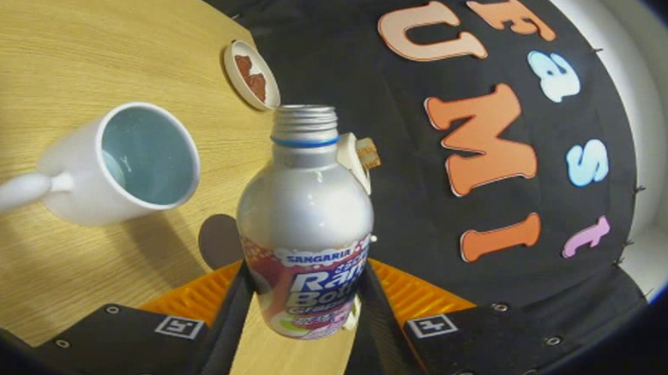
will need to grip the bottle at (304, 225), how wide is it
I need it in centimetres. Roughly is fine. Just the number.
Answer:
6
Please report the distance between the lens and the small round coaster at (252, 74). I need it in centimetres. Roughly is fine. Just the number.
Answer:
63
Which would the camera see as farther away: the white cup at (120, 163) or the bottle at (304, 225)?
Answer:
white cup
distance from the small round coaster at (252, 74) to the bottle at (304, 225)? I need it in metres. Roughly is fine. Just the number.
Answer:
0.60
